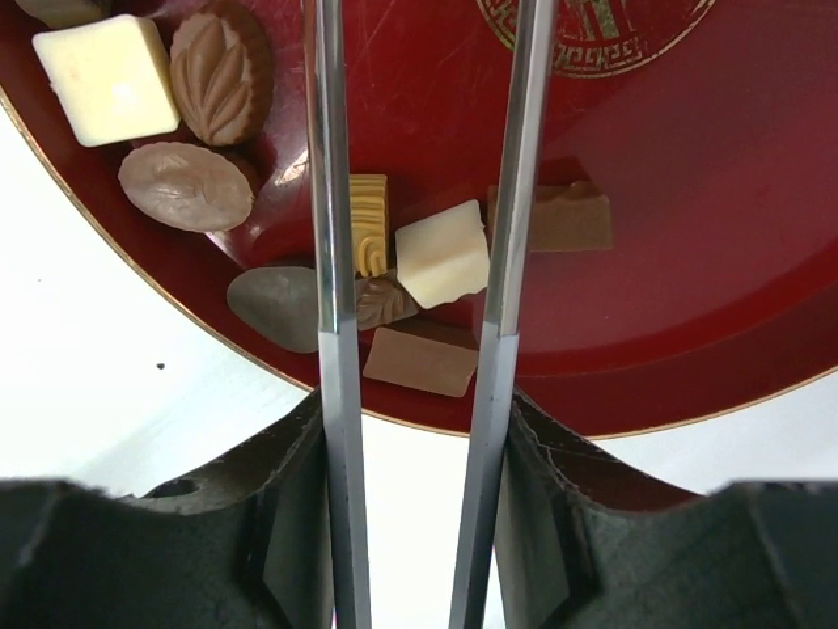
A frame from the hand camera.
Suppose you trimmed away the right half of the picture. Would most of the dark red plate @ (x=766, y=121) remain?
No.
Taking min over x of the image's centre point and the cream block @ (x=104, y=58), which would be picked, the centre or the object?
The object.
